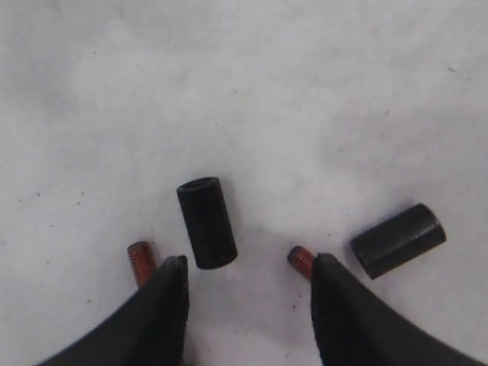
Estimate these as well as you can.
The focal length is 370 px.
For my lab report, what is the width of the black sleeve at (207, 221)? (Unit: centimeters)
Roughly 1.7 cm.

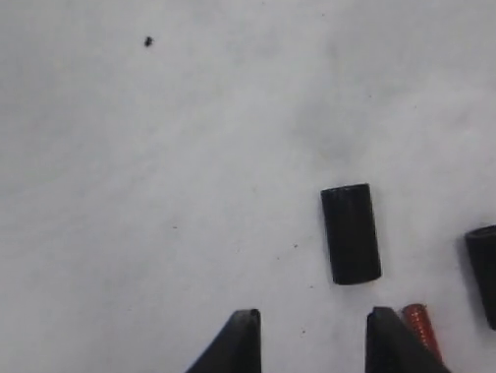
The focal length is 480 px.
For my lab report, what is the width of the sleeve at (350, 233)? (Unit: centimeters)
Roughly 1.8 cm.

